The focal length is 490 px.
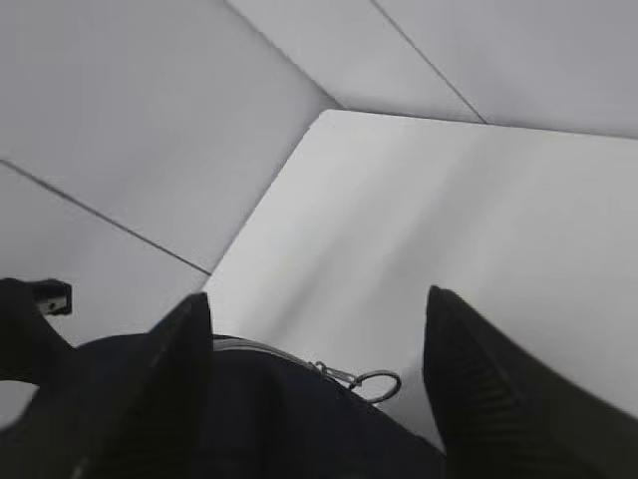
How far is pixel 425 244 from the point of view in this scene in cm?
46.2

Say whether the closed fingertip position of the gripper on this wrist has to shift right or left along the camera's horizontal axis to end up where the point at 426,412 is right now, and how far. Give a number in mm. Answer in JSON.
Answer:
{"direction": "right", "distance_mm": 70}

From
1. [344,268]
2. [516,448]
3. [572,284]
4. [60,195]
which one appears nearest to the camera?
[516,448]

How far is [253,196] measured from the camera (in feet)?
2.85

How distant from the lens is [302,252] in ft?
2.13

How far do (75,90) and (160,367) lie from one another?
749mm

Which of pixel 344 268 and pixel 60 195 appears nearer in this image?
pixel 344 268

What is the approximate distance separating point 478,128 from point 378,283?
0.19 metres

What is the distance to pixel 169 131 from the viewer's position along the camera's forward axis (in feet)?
2.58

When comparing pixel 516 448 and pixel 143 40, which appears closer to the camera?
pixel 516 448

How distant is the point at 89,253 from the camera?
79.6cm

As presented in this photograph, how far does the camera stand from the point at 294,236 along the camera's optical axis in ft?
2.28

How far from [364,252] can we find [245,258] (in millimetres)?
312

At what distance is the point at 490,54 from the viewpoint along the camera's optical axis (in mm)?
400

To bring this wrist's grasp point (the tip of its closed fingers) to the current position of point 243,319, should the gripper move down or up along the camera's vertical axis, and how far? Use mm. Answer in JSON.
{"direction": "down", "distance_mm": 111}

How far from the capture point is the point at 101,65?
0.72m

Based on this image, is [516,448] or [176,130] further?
[176,130]

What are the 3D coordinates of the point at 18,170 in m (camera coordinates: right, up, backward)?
(-0.444, 0.075, -0.724)

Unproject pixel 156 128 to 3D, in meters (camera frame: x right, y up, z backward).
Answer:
(-0.261, 0.147, -0.777)

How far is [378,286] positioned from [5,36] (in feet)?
2.00

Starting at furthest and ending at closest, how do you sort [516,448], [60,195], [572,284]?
[60,195]
[572,284]
[516,448]

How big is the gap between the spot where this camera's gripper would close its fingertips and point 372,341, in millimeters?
341

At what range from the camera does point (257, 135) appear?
844 mm

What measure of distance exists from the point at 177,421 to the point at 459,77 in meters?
0.44

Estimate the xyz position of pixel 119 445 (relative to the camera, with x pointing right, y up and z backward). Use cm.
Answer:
(-2.7, -3.0, -6.7)

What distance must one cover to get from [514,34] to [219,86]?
0.54 metres

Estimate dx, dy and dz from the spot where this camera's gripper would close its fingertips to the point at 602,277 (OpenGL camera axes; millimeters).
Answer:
(180, -10, -193)
